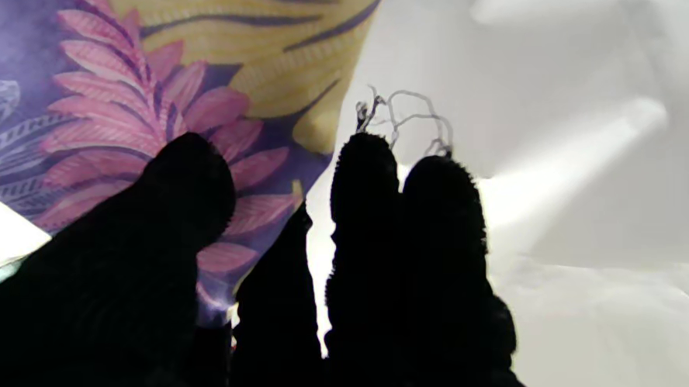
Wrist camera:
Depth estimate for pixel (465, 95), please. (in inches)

25.5 inches

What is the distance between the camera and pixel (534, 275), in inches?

27.1 inches

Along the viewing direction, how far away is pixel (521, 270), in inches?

27.6 inches

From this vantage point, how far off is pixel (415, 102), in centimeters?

66.6 centimeters

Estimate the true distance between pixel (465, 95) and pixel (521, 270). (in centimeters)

28.4 centimeters

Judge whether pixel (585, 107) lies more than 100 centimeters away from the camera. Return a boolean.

false

